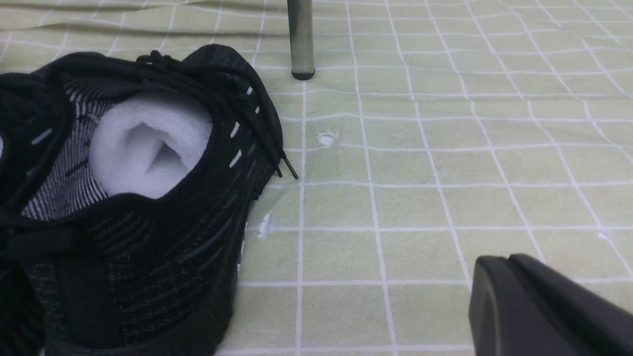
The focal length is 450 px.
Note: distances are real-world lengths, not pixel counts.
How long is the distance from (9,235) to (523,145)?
354 mm

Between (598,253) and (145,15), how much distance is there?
1.715 ft

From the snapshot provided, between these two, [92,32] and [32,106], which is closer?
[32,106]

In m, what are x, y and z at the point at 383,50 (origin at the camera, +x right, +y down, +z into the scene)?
(0.062, -0.148, 0.489)

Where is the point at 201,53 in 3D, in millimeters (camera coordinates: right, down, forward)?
(-99, -105, 356)

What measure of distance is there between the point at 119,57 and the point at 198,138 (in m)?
0.28

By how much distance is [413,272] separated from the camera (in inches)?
11.10

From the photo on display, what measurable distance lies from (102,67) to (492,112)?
1.045 ft

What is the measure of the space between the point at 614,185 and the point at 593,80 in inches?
6.13

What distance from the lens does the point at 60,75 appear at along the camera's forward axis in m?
0.24

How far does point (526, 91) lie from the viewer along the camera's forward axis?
1.418ft

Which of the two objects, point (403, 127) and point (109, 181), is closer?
point (109, 181)

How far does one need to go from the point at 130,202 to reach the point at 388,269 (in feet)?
0.55

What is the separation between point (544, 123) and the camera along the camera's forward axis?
1.297 feet

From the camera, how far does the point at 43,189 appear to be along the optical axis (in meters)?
0.22

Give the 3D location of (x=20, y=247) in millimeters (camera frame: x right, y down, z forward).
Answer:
(-114, 23, 167)

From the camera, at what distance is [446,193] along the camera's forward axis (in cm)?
33.2

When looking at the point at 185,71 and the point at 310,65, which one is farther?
the point at 310,65

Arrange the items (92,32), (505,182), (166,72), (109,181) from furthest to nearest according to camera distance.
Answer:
(92,32) → (505,182) → (109,181) → (166,72)

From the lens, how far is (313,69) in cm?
45.1

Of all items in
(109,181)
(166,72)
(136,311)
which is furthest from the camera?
(109,181)

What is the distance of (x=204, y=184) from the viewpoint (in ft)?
0.71

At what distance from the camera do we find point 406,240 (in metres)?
0.30
